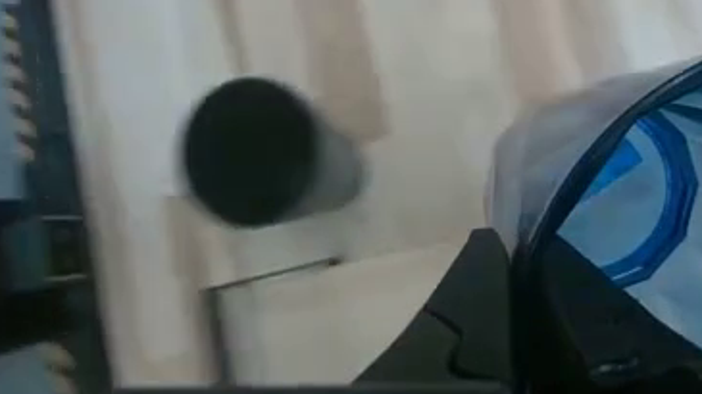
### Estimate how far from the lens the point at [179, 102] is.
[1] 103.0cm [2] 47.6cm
[2]

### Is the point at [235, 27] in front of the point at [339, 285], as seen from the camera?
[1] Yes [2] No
[2]

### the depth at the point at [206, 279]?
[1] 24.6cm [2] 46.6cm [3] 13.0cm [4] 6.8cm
[2]

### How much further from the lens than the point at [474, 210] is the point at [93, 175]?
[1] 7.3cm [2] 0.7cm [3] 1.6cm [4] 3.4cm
[1]

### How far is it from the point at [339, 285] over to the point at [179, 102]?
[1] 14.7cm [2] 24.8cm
[2]

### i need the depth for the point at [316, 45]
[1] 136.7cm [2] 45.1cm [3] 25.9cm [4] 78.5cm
[2]

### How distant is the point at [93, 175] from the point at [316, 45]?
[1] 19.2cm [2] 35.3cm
[1]

